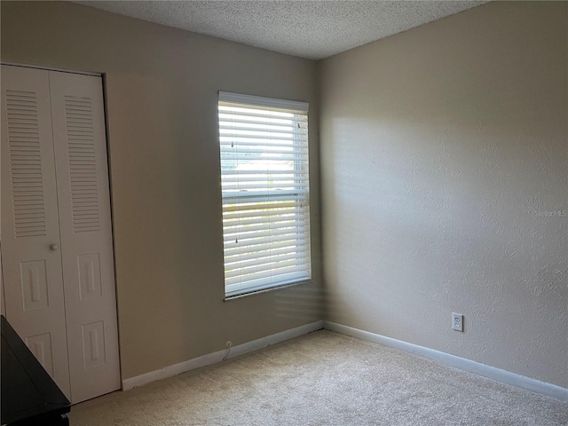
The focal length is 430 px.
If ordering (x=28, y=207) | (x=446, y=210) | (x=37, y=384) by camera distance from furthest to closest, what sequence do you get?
(x=446, y=210), (x=28, y=207), (x=37, y=384)

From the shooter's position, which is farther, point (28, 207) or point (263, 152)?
point (263, 152)

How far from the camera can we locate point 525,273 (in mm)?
2650

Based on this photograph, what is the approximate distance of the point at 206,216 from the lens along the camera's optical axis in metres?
3.19

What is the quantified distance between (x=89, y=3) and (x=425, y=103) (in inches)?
91.1

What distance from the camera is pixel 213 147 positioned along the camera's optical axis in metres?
3.19

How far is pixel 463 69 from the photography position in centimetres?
287

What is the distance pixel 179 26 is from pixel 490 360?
10.2 ft

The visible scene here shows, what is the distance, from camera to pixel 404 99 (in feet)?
10.6

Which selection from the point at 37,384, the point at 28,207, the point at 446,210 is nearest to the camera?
the point at 37,384

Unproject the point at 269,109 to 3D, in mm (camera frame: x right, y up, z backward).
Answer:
(-122, 861, -3551)

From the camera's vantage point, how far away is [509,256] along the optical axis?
272 cm

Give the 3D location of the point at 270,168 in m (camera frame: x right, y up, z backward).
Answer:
(-0.11, 0.37, -3.56)

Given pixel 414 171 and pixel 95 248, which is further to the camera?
pixel 414 171

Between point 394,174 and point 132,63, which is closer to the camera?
point 132,63

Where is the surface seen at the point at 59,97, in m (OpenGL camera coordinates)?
(-1.34, 0.69, -2.54)

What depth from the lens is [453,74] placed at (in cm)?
292

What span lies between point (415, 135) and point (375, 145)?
14.1 inches

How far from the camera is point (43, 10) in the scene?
2455mm

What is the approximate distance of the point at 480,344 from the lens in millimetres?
2881

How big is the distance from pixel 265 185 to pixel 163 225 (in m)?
0.95

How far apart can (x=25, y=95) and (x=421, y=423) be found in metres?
2.87

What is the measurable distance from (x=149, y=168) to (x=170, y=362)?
1376mm
